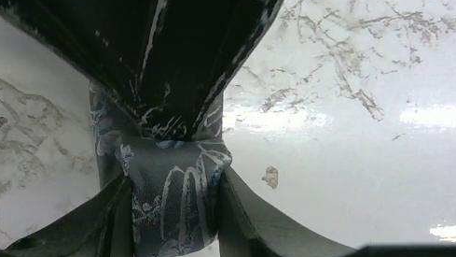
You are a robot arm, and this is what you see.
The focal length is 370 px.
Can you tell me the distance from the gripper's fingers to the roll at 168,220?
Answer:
~27 millimeters
